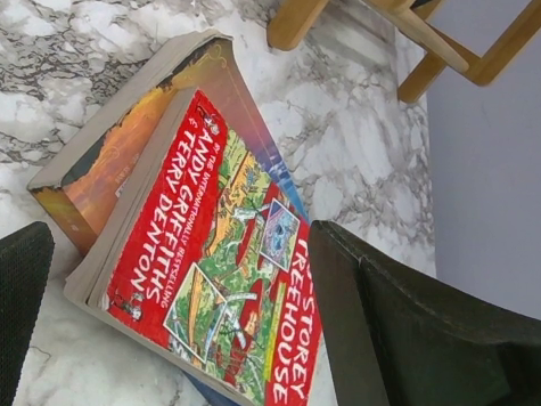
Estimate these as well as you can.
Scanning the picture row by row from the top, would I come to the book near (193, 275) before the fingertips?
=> No.
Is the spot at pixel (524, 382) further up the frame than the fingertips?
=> No.
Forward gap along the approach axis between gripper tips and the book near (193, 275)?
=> 4.2 centimeters forward.
